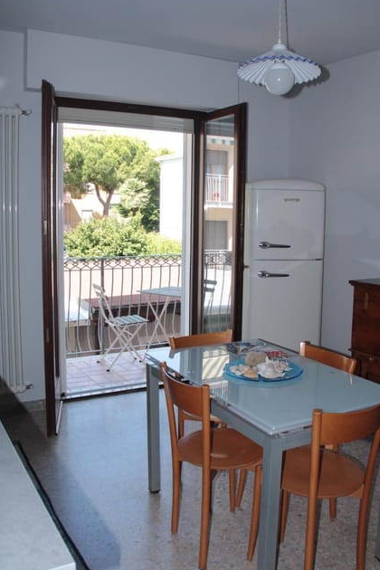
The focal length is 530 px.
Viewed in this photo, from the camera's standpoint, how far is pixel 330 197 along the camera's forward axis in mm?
4322

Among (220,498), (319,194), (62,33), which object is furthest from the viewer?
(319,194)

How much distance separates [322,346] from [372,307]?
1.16 meters

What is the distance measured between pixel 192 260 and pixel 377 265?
154cm

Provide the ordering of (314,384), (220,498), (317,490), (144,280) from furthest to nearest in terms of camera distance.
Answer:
(144,280), (220,498), (314,384), (317,490)

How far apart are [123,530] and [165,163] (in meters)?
7.99

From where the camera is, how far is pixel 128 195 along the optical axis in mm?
10264

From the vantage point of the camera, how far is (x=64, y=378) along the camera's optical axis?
4349 millimetres

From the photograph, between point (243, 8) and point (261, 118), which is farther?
point (261, 118)

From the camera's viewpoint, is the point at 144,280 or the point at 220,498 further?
the point at 144,280

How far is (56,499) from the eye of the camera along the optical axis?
2.75m

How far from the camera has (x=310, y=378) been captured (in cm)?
235

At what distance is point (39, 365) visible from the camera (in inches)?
157

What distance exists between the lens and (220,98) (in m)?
4.24

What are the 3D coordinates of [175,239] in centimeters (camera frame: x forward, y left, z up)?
(985, 28, 85)

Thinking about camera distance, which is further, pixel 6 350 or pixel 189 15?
pixel 6 350

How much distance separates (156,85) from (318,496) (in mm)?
3139

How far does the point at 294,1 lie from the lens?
2.89 m

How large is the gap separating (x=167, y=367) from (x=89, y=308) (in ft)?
12.1

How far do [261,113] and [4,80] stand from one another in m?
2.12

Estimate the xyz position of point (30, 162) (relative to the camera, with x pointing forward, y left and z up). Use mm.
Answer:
(3785, 1148, 882)

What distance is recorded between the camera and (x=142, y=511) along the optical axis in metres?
2.66

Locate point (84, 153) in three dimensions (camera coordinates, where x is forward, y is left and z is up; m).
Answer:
(9.88, 1.98, 2.47)
